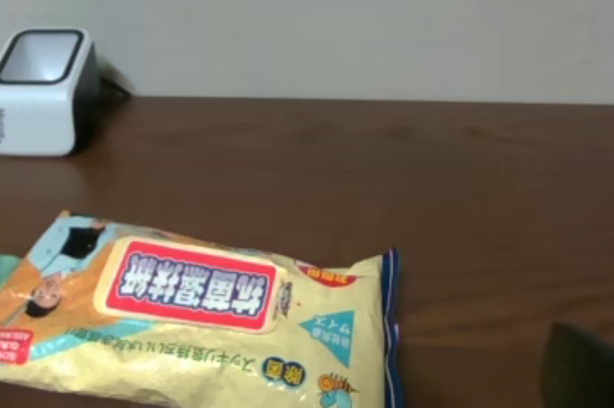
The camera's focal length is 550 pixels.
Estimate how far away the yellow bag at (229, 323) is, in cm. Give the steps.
Physical span ≈ 19.9 cm
Endpoints: (18, 270), (395, 366)
Span in the image = √((395 − 18)² + (366 − 270)²) = 389 px
Depth = focal length × physical span ÷ span in the image = 550 × 19.9 ÷ 389 = 28.1 cm
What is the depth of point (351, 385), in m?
0.244
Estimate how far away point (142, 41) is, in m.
0.593
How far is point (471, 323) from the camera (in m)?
0.323
